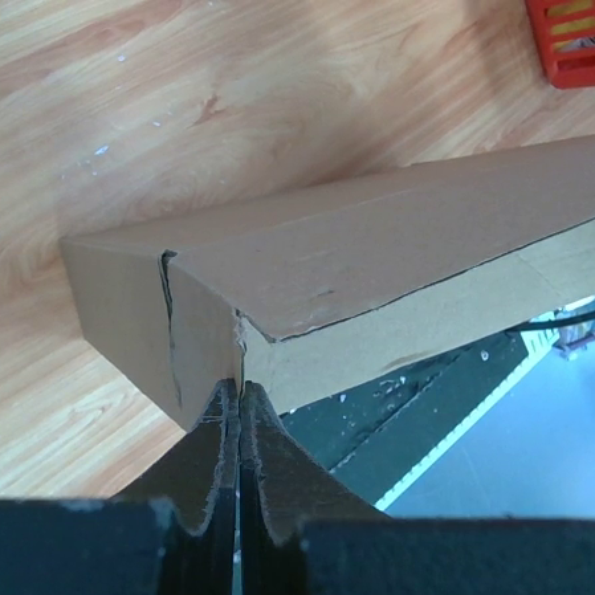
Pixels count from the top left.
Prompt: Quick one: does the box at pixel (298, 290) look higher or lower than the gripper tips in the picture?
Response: higher

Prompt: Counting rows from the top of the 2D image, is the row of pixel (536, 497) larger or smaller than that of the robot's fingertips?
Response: larger

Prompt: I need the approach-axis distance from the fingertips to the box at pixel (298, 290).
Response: 1.4 centimetres

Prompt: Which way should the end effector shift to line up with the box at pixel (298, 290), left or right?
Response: right

